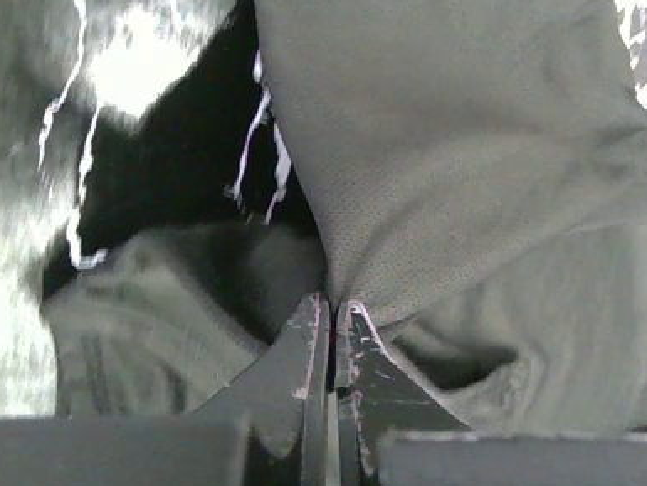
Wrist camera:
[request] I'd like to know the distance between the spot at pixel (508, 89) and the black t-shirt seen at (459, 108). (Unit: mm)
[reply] 26 mm
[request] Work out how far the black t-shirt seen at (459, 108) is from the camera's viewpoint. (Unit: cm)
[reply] 23.6 cm
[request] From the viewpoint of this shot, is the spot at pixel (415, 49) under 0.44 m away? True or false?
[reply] True
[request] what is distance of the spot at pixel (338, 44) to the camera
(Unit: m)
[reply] 0.210 m
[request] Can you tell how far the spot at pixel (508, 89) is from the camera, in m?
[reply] 0.247 m
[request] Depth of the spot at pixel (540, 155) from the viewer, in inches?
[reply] 10.0 in
